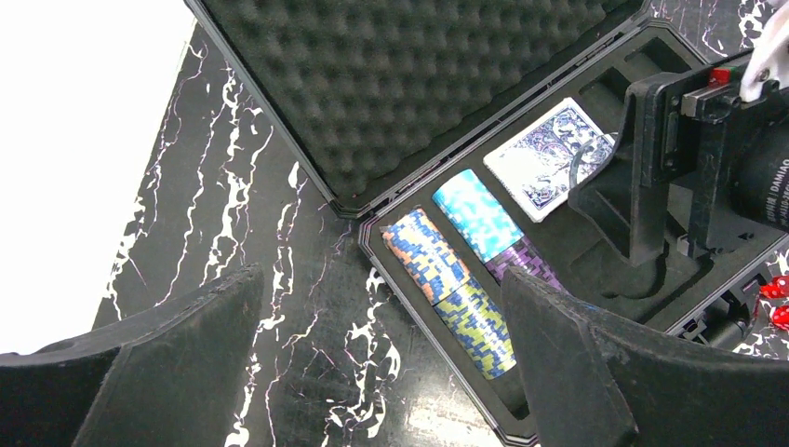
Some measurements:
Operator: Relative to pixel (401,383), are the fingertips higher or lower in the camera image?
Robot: higher
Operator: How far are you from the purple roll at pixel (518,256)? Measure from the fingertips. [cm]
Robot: 17.8
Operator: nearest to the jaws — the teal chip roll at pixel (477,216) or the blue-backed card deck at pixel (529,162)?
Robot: teal chip roll
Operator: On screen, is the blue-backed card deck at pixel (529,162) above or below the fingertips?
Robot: above
